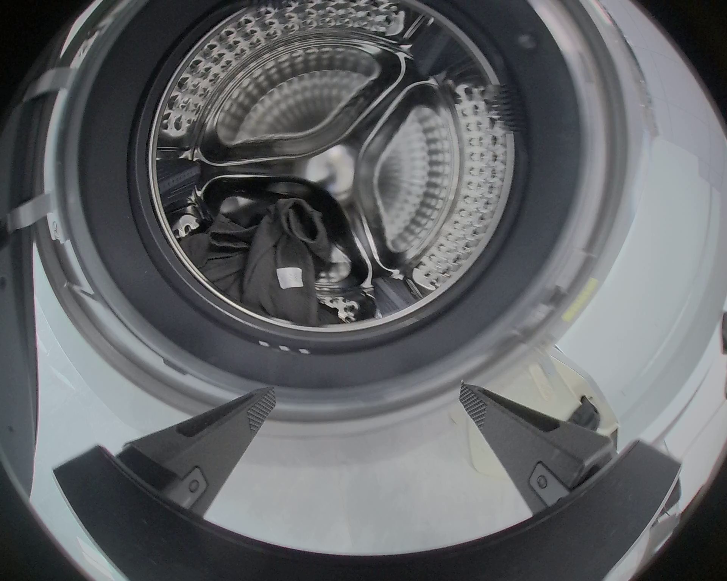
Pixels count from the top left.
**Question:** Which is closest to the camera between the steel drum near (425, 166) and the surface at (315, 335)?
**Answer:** surface at (315, 335)

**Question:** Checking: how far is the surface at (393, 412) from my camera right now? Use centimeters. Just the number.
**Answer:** 18.7

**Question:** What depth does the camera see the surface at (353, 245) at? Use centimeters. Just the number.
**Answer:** 39.2

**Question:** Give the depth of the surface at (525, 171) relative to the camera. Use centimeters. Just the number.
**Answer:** 11.2

